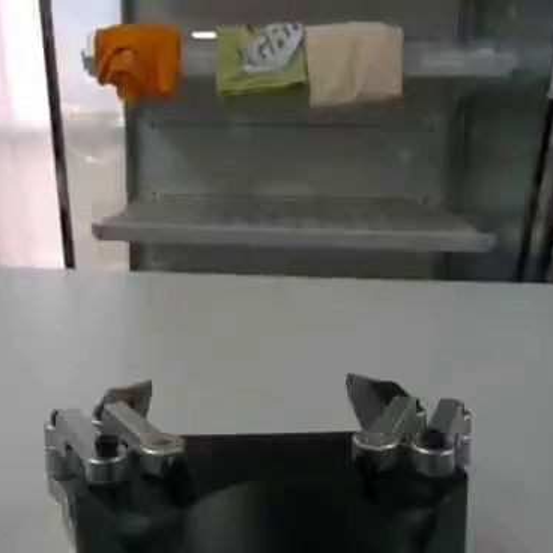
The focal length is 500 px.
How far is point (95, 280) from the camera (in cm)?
57.8
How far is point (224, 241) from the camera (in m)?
1.129
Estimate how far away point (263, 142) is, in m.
1.412
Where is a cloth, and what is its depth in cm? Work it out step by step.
Location: (353, 50)
Edge pixels: (308, 67), (401, 58)
Size in the image = sqrt((401 - 308)^2 + (67 - 58)^2) = 93 px
Real size: about 18.4 cm
Depth = focal length * real size / size in the image = 500 * 18.4 / 93 = 98.9 cm
